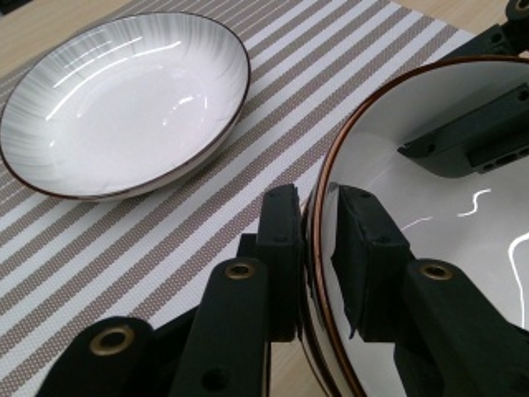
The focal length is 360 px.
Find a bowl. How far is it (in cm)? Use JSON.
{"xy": [121, 111], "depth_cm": 28.0}
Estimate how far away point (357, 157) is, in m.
0.106
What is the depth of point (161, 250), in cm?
22.2
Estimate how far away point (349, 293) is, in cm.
8.0
